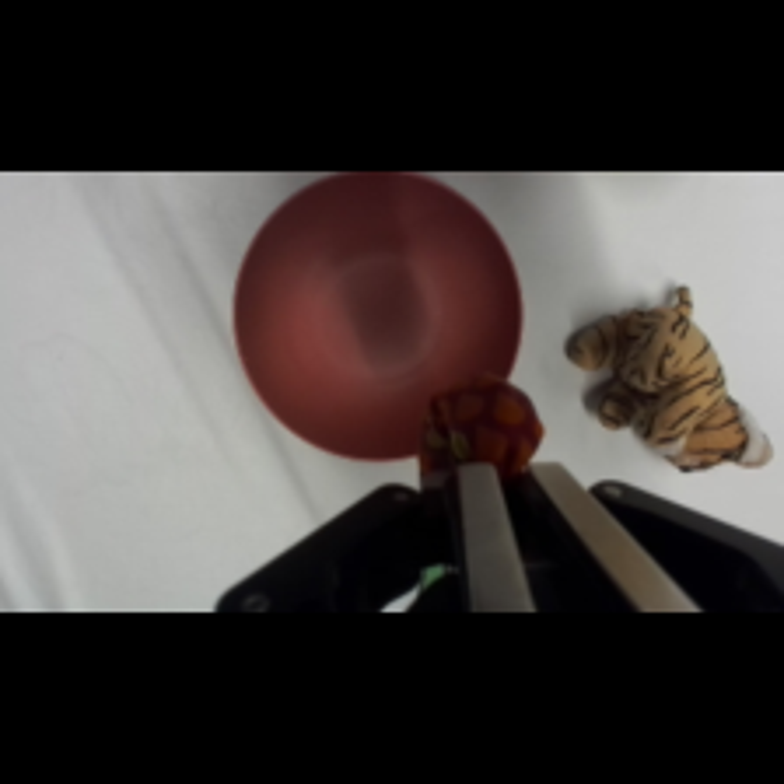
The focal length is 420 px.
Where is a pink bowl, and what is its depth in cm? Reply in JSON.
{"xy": [365, 299], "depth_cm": 30.2}
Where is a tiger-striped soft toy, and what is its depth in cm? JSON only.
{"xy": [670, 386], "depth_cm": 26.7}
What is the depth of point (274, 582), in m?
0.083
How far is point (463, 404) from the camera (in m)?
0.136
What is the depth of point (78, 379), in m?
0.311
